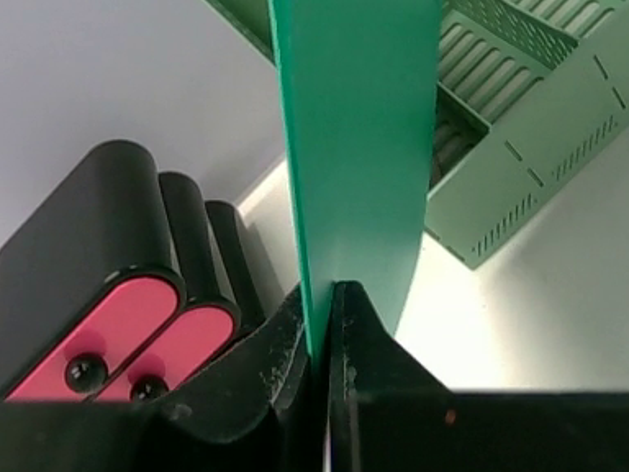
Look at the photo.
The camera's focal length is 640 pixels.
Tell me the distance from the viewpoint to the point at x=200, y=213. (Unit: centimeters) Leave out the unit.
60.5
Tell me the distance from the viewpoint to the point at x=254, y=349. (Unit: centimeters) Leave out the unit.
9.9
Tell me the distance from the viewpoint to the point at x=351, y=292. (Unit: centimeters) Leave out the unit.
12.9
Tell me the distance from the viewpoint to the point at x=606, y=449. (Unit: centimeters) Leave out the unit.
3.2
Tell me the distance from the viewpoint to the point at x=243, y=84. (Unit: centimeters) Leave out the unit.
69.3
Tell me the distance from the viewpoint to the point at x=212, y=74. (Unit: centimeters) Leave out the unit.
67.6
